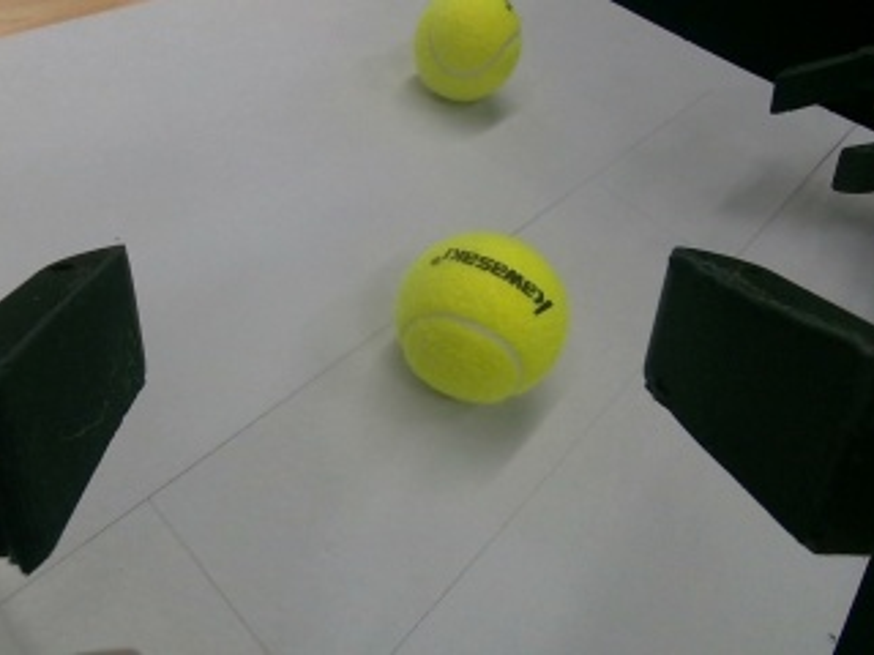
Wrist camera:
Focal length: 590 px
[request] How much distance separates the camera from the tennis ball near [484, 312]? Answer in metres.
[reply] It's roughly 0.203 m from the lens.
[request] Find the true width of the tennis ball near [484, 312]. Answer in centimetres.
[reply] I'd put it at 6.1 cm.
